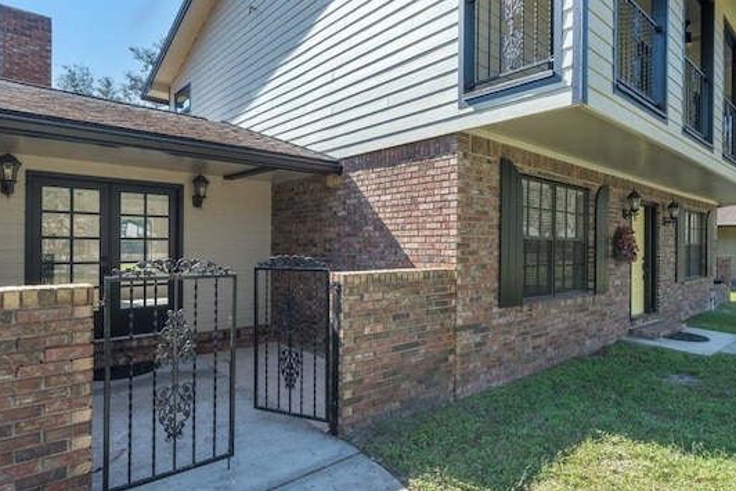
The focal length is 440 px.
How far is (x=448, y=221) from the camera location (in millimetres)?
4727

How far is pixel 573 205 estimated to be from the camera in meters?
6.50

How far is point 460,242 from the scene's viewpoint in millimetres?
4676

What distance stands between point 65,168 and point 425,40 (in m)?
4.69

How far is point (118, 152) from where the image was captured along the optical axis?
5406mm

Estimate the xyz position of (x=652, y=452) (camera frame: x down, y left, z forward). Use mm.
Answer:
(1684, -2309, 3462)

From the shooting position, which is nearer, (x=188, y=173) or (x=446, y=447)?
(x=446, y=447)

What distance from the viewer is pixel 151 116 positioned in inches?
252

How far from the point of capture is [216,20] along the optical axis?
34.1 ft

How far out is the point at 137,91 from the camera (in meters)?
27.9

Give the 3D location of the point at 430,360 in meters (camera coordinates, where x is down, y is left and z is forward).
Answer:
(1.17, -0.65, 4.48)

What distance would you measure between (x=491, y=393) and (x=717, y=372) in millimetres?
3267

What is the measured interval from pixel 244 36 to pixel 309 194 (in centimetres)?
426

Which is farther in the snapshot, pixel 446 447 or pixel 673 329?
pixel 673 329

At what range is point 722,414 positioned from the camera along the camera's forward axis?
424 centimetres

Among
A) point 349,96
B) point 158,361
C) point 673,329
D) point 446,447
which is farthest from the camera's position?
point 673,329

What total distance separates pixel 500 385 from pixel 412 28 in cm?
434

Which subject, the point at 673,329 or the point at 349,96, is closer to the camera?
the point at 349,96

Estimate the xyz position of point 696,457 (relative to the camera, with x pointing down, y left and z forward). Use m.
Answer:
(1.69, -2.62, 3.39)

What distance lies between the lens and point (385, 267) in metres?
5.62

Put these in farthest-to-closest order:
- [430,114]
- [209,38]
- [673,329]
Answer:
1. [209,38]
2. [673,329]
3. [430,114]

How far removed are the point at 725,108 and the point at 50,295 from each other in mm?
10418

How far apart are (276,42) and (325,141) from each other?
8.68 feet
